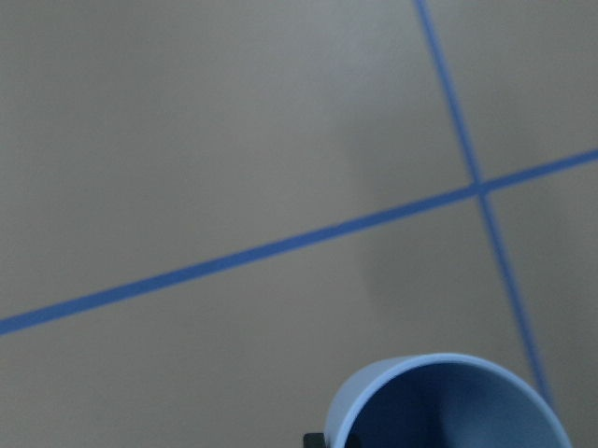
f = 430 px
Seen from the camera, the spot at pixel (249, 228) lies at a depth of 36.1 centimeters.
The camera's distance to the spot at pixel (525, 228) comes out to 39.0 centimeters.
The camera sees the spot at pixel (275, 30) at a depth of 39.8 centimeters.
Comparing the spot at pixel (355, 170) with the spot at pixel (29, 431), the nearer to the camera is the spot at pixel (29, 431).
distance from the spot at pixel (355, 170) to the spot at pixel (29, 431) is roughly 32.2 centimeters
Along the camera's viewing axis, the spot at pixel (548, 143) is 41.5 centimeters out.
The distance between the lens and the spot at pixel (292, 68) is 39.6 centimeters.
